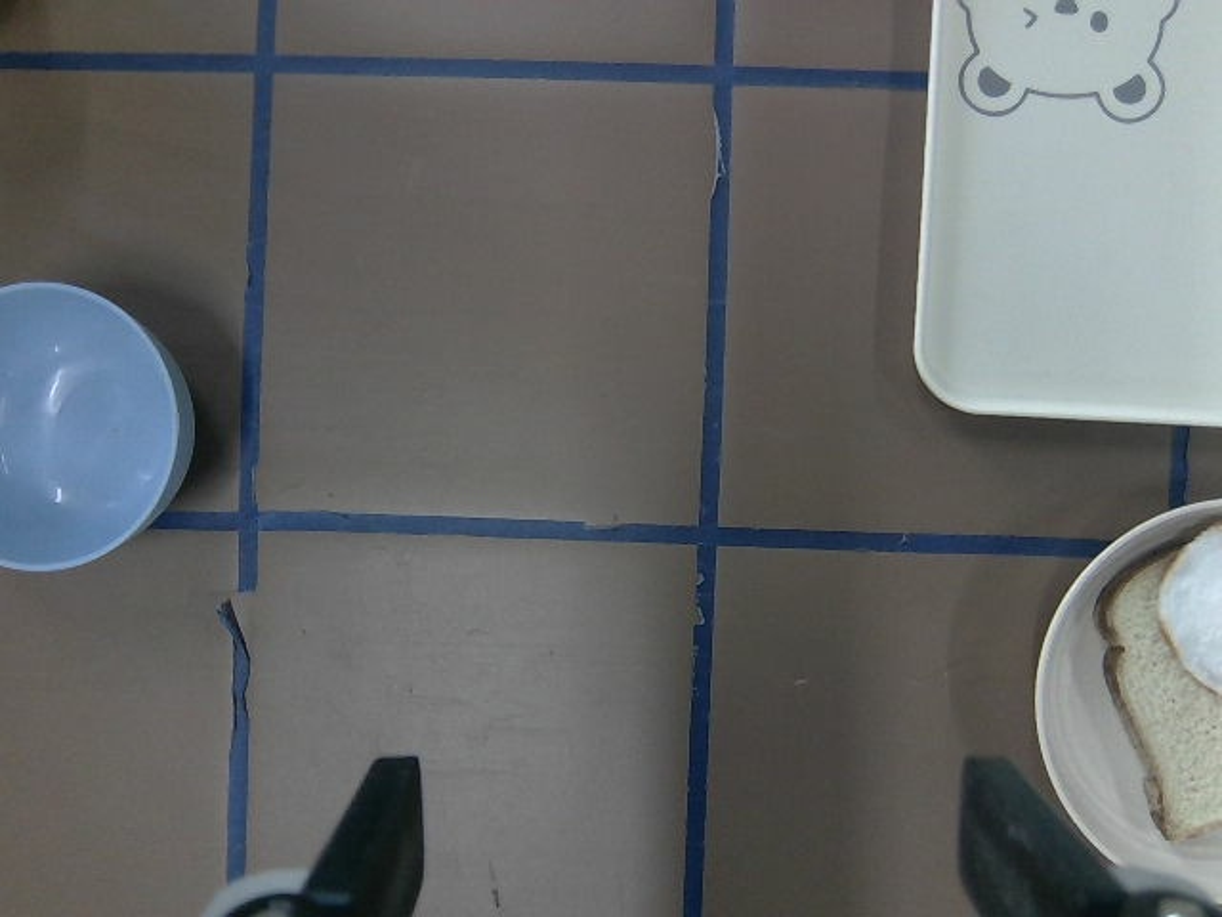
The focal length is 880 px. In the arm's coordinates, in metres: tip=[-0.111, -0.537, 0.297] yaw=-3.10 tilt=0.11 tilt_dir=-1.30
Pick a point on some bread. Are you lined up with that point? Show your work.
Bread: pixel (1169, 711)
Spot straight below the gripper: (655, 571)
Offset right in the picture ≈ 0.256 m
Offset up in the picture ≈ -0.071 m
Picture right, in the arm's axes = (cos(yaw), sin(yaw)) = (cos(-3.10), sin(-3.10)) = (-0.999, -0.042)
Picture up, in the arm's axes = (-sin(yaw), cos(yaw)) = (0.042, -0.999)
Move = offset right · picture right + offset up · picture up = 0.256 · (-0.999, -0.042) + (-0.071) · (0.042, -0.999) = (-0.259, 0.060) m
Goal = tip + move = (-0.111, -0.537) + (-0.259, 0.060) = (-0.370, -0.477) m
Length of the move = √((-0.259)² + 0.060²) = 0.266 m
Lined up (within 0.02 m)? 0.266 ≥ 0.02, so no
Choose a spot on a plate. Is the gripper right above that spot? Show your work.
Plate: pixel (1093, 763)
Spot straight below the gripper: (655, 571)
Offset right in the picture ≈ 0.223 m
Offset up in the picture ≈ -0.099 m
Picture right, in the arm's axes = (cos(yaw), sin(yaw)) = (cos(-3.10), sin(-3.10)) = (-0.999, -0.042)
Picture up, in the arm's axes = (-sin(yaw), cos(yaw)) = (0.042, -0.999)
Move = offset right · picture right + offset up · picture up = 0.223 · (-0.999, -0.042) + (-0.099) · (0.042, -0.999) = (-0.227, 0.090) m
Goal = tip + move = (-0.111, -0.537) + (-0.227, 0.090) = (-0.338, -0.447) m
Length of the move = √((-0.227)² + 0.090²) = 0.244 m
Lined up (within 0.02 m)? 0.244 ≥ 0.02, so no
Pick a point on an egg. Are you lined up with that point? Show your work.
Egg: pixel (1190, 593)
Spot straight below the gripper: (655, 571)
Offset right in the picture ≈ 0.263 m
Offset up in the picture ≈ -0.010 m
Picture right, in the arm's axes = (cos(yaw), sin(yaw)) = (cos(-3.10), sin(-3.10)) = (-0.999, -0.042)
Picture up, in the arm's axes = (-sin(yaw), cos(yaw)) = (0.042, -0.999)
Move = offset right · picture right + offset up · picture up = 0.263 · (-0.999, -0.042) + (-0.010) · (0.042, -0.999) = (-0.263, -0.001) m
Goal = tip + move = (-0.111, -0.537) + (-0.263, -0.001) = (-0.374, -0.538) m
Length of the move = √((-0.263)² + (-0.001)²) = 0.263 m
Lined up (within 0.02 m)? 0.263 ≥ 0.02, so no
